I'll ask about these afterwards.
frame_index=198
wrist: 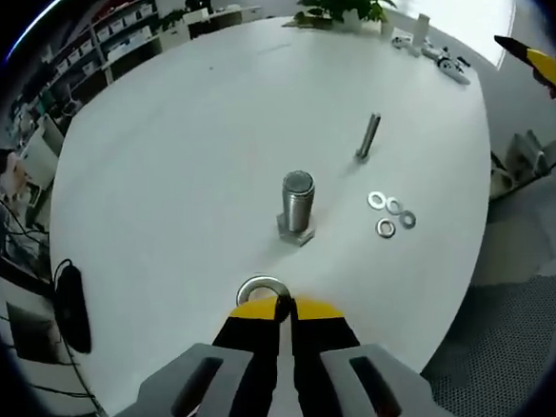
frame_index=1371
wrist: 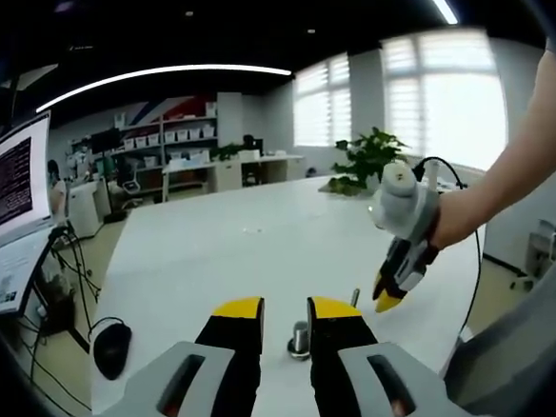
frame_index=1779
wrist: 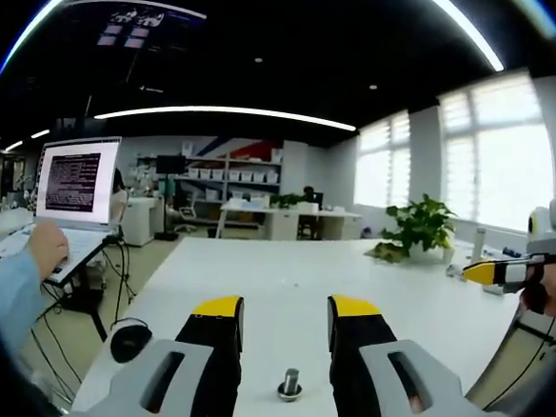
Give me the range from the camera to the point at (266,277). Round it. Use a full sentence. From where the picture was taken, the point at (266,277) is about 0.70m away.
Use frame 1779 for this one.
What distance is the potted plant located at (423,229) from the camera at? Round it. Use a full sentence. Relative to the camera, the potted plant located at (423,229) sits at a depth of 0.77m.
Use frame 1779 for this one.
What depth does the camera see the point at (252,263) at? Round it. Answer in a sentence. The camera's distance to the point at (252,263) comes out to 0.83m.
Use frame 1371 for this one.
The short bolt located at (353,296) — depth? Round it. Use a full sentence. The range from the camera to the short bolt located at (353,296) is 0.28m.
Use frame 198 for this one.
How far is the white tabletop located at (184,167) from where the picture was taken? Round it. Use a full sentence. Relative to the camera, the white tabletop located at (184,167) sits at a depth of 0.22m.
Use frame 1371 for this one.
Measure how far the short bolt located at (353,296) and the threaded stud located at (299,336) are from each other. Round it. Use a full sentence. The Euclidean distance from the short bolt located at (353,296) to the threaded stud located at (299,336) measures 0.12m.
